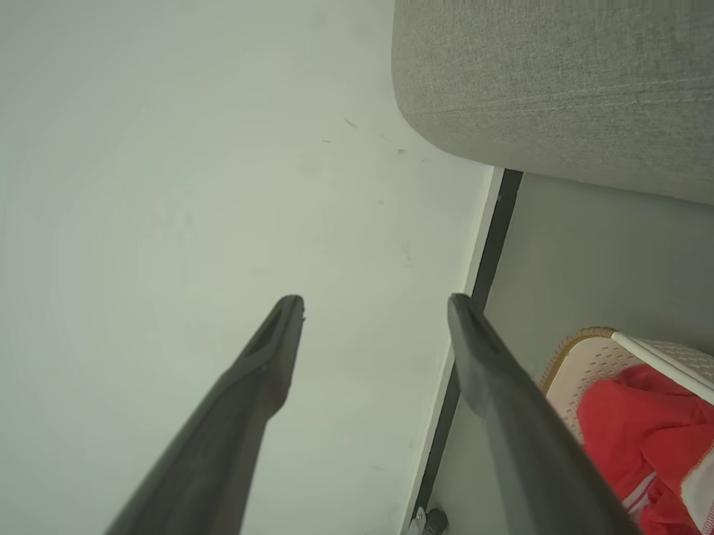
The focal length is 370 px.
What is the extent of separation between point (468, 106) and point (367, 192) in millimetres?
355

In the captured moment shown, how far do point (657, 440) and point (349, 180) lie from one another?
0.542m

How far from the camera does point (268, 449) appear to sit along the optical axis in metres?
0.808

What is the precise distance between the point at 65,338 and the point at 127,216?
0.253 metres

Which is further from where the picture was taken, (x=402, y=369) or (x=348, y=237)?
(x=402, y=369)

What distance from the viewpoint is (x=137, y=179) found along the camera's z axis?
1.884 ft

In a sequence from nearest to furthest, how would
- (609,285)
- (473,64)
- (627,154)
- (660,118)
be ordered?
(660,118)
(627,154)
(473,64)
(609,285)

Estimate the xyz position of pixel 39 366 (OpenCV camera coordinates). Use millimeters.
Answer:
(-557, 174, 650)

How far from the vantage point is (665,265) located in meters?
0.406

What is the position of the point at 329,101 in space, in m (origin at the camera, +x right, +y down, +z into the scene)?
(-0.040, -0.252, 0.576)

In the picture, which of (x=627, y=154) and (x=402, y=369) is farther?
(x=402, y=369)

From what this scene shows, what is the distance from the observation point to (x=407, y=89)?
39.2 cm

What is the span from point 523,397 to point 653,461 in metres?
0.409

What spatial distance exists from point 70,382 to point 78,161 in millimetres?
399

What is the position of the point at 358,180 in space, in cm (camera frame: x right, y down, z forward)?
(0.4, -14.5, 62.5)

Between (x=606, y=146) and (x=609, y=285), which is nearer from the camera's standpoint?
(x=606, y=146)

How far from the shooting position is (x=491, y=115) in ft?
0.875

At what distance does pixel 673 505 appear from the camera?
12.15 inches

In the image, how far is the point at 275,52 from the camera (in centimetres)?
54.2

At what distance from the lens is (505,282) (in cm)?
70.4

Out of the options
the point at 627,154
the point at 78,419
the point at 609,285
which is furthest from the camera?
the point at 78,419

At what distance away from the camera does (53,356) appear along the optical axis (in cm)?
64.9

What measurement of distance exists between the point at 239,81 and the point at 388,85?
0.719 ft
